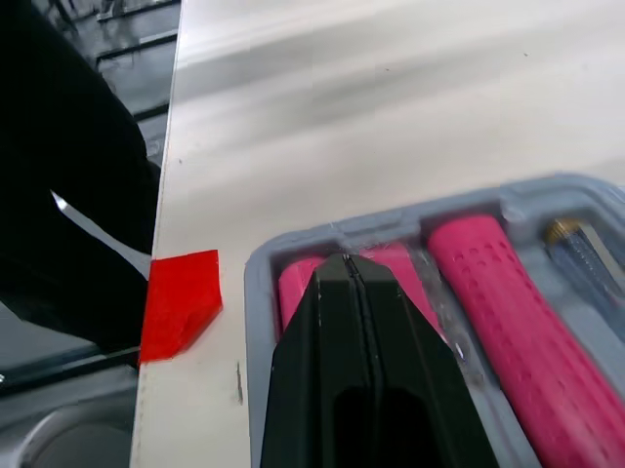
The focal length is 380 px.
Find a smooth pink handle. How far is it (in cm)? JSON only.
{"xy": [569, 411], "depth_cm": 8.6}
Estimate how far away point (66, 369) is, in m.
0.768
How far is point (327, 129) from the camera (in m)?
0.194
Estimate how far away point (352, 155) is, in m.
0.177
